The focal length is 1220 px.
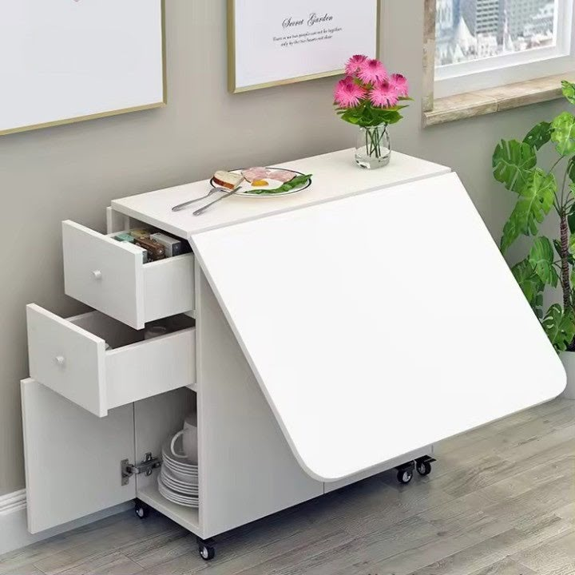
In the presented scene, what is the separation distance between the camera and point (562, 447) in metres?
3.53

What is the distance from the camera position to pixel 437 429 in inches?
105

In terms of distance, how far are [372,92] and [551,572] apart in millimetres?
1237

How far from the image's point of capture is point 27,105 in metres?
2.69

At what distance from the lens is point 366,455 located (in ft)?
8.37

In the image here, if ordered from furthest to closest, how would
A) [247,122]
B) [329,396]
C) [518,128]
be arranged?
[518,128] → [247,122] → [329,396]

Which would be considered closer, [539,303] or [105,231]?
[105,231]

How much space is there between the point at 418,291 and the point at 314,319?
0.31 m

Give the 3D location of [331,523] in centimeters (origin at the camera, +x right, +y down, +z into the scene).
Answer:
(11, 60, 312)

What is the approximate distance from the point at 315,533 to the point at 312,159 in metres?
0.97

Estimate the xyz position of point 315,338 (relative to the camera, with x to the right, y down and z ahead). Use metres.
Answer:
(0.06, 0.11, 2.64)

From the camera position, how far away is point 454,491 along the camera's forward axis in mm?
3266

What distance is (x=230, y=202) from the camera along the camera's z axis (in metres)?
2.82

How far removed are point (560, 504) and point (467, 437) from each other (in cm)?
45

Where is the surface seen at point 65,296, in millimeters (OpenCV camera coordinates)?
(-535, 22, 2930)

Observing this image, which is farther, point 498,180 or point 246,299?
point 498,180

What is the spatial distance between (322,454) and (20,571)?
0.87 meters

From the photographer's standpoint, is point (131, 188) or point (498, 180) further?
point (498, 180)

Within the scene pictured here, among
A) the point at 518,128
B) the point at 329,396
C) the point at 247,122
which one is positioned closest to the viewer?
the point at 329,396

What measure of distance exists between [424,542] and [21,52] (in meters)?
1.51

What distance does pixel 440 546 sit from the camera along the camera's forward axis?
2.99 m

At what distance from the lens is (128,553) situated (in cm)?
297

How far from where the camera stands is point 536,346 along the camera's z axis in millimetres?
2912
